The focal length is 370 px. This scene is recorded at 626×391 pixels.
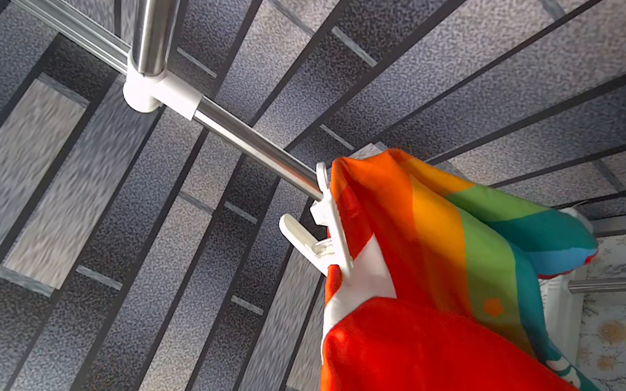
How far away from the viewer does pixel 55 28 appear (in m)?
0.660

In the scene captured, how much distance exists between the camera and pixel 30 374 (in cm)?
53.6

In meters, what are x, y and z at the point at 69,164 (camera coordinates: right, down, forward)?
(-0.411, -0.045, 0.630)

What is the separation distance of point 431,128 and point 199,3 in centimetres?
36.5

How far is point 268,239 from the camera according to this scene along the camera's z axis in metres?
0.767

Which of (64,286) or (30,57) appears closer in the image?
(64,286)

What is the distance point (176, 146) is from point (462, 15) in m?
0.516

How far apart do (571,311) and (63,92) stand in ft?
2.771

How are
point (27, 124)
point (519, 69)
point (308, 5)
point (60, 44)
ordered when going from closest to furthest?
point (519, 69)
point (308, 5)
point (27, 124)
point (60, 44)

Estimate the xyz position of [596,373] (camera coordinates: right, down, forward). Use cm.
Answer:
(35.7, 21.2, 45.8)

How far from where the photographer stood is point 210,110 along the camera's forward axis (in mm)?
323

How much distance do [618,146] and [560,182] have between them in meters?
0.095

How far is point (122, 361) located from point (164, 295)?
12.2cm

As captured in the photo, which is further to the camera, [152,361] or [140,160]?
[140,160]

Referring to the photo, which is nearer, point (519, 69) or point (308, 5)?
point (519, 69)

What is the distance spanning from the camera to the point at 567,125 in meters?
0.484

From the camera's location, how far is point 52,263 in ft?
1.918

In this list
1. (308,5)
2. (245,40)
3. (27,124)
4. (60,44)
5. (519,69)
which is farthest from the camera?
(60,44)

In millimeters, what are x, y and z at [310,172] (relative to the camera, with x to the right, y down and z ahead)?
(-3, -17, 361)

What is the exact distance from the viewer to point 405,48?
1.592ft

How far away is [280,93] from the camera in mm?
639

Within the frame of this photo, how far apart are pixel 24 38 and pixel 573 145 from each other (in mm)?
843

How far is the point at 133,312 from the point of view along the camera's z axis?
620mm
